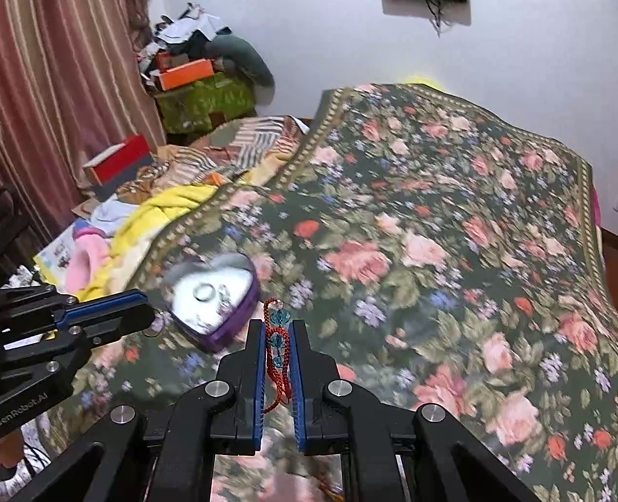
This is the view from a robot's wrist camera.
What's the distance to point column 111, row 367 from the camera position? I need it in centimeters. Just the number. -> 25.4
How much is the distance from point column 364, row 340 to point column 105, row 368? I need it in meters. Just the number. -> 0.273
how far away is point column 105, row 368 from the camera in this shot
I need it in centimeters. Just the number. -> 25.7
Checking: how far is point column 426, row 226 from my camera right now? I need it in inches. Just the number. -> 13.4
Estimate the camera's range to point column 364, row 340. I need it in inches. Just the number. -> 10.0
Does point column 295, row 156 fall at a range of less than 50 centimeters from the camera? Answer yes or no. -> no
